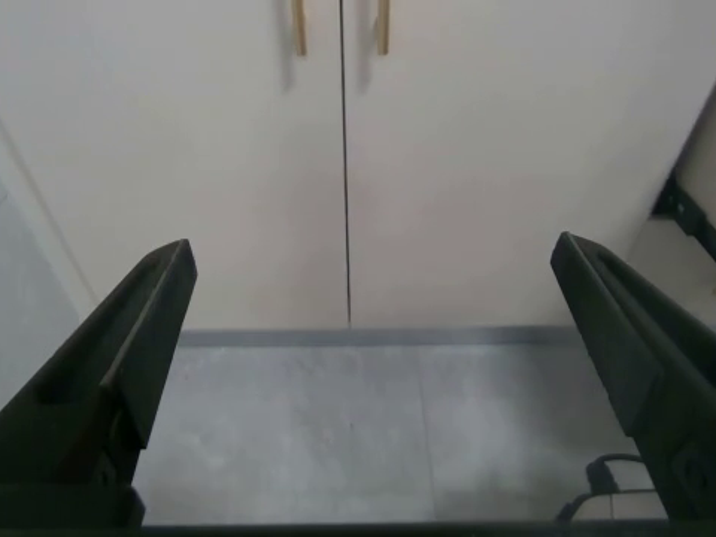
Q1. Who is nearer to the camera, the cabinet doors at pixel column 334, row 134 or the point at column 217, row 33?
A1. the point at column 217, row 33

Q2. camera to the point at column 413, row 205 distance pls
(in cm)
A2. about 63.7 cm

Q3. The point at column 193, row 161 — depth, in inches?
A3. about 22.9 in

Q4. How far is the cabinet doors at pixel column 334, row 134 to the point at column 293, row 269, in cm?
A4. about 22.8 cm

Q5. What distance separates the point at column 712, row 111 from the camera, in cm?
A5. about 56.6 cm

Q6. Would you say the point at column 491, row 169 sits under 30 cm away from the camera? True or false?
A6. false

